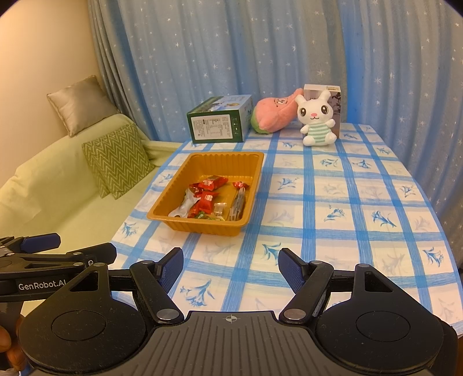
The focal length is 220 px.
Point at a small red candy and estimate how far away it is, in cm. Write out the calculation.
Position in the image: (214, 182)
Endpoints: (202, 188), (223, 177)
Size in the image = √((223 - 202)² + (188 - 177)²) = 24 px
True size ≈ 6.5 cm
Depth = focal length · true size / size in the image = 220 · 6.5 / 24 = 59.6 cm
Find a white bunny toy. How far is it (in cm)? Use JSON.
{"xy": [314, 112], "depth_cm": 62.7}
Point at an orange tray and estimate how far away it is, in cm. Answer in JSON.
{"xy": [235, 166], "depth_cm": 60.2}
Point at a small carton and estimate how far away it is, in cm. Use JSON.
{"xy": [220, 119], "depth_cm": 74.2}
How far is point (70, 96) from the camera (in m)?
1.076
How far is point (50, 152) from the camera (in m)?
0.978
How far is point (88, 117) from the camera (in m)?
1.176
